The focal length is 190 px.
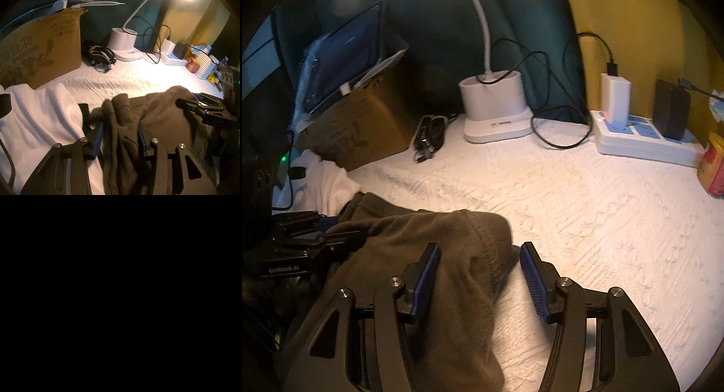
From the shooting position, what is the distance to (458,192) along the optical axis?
187mm

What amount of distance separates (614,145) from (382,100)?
306mm

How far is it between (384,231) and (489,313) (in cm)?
11.4

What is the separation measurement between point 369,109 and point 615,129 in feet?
1.055

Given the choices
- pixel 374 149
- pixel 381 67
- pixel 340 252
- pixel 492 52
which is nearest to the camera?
pixel 340 252

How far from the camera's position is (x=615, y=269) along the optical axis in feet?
0.321

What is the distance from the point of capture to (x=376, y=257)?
0.439ft

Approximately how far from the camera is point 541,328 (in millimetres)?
90

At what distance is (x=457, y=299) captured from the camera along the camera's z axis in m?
0.093

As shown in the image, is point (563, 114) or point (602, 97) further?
point (563, 114)

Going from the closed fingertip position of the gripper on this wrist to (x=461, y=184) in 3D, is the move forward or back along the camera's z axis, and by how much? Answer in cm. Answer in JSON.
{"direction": "forward", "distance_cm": 6.5}

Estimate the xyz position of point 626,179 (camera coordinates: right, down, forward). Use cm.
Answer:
(14.8, -1.8, 14.4)

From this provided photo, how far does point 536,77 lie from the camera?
0.218 metres

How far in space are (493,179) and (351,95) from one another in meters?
0.231

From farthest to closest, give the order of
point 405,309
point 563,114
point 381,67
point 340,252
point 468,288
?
point 563,114, point 381,67, point 340,252, point 468,288, point 405,309

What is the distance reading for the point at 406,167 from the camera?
24.4cm

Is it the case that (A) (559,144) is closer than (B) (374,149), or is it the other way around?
(A) (559,144)

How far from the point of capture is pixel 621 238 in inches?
4.35

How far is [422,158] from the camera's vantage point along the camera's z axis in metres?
0.244

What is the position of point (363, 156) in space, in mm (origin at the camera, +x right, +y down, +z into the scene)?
(-204, -70, 275)

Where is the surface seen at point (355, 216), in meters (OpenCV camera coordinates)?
(-0.133, 0.020, 0.165)

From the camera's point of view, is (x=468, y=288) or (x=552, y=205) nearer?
(x=468, y=288)

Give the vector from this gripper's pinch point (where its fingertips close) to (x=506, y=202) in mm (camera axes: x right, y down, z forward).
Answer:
(22, -31, 35)

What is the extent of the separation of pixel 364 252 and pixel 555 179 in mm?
193

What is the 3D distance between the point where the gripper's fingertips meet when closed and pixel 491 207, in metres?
0.046

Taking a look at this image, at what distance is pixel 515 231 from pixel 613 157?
0.142m

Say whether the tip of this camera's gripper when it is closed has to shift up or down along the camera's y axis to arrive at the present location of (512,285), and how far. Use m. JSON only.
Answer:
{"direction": "down", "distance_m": 0.024}
